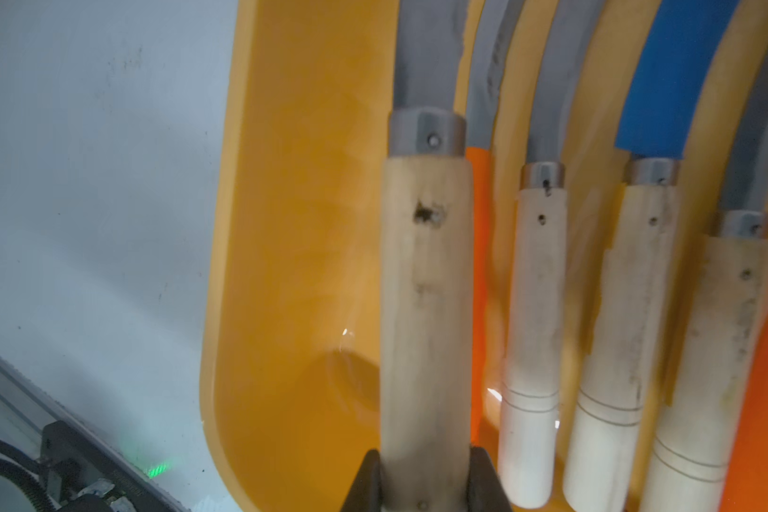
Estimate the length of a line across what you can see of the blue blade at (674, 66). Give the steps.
True span ≈ 2.2 cm
Endpoints: (641, 54), (705, 78)
Apparent span = √((705 − 641)² + (78 − 54)²) = 68 px
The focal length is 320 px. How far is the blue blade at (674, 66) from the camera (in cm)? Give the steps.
Distance from the camera = focal length × true span ÷ apparent span = 320 × 2.2 ÷ 68 = 10.4 cm
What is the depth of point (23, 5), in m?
0.217
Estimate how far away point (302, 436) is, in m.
0.162
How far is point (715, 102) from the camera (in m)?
0.110
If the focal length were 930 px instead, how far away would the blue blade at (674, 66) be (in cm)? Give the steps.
Distance from the camera = focal length × true span ÷ apparent span = 930 × 2.2 ÷ 68 = 30.1 cm
